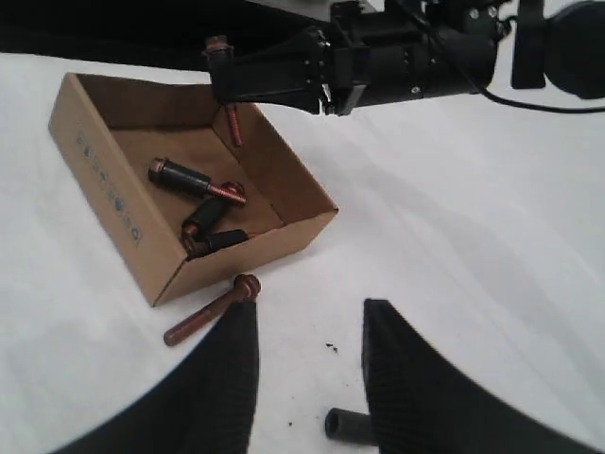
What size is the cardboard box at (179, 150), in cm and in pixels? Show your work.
Actual span ≈ 15.6 cm
Opposite edges: (137, 80), (250, 268)
Span in the image = √((250 - 137)² + (268 - 80)²) = 219 px
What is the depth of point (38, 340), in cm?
23.2
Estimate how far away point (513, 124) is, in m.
0.75
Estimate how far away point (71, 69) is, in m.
0.37
